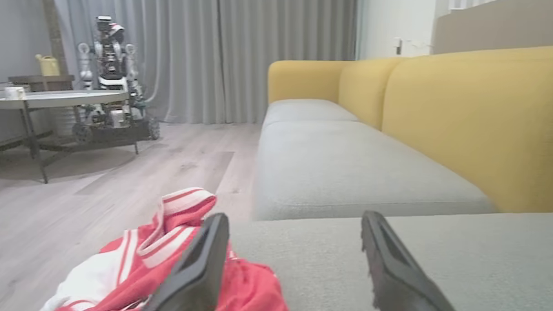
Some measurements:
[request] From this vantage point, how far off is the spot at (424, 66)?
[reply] 1.35 metres
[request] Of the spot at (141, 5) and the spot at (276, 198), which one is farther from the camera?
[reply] the spot at (141, 5)
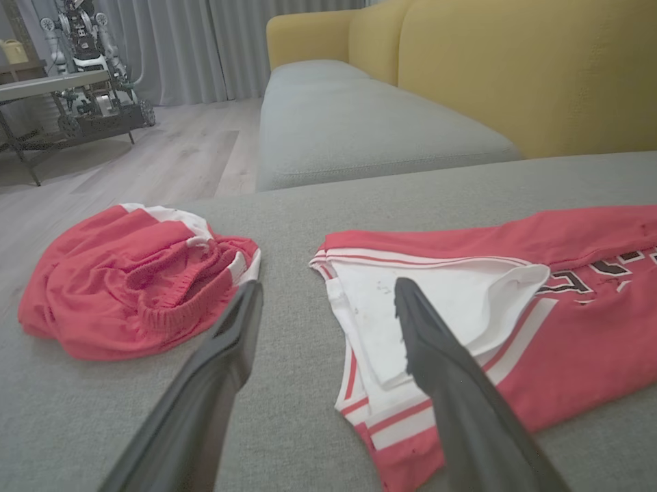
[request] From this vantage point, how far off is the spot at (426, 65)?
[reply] 1.23 metres
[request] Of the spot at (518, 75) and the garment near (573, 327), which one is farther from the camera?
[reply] the spot at (518, 75)
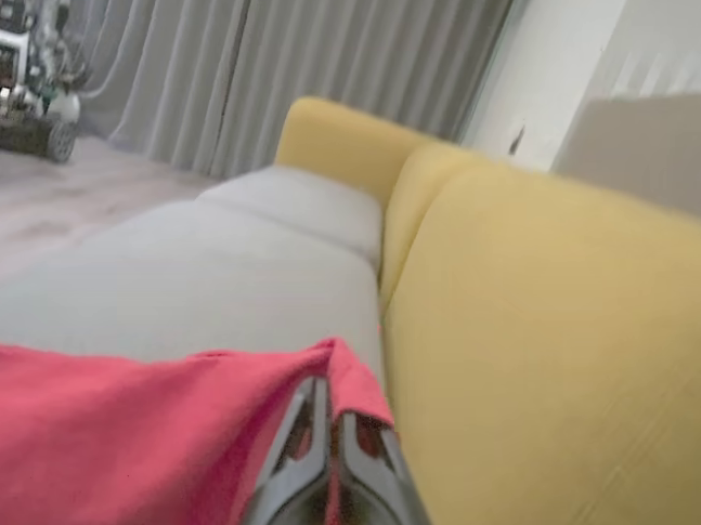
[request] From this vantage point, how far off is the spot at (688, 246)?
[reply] 0.40 metres
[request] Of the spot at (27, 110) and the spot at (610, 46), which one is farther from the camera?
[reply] the spot at (27, 110)
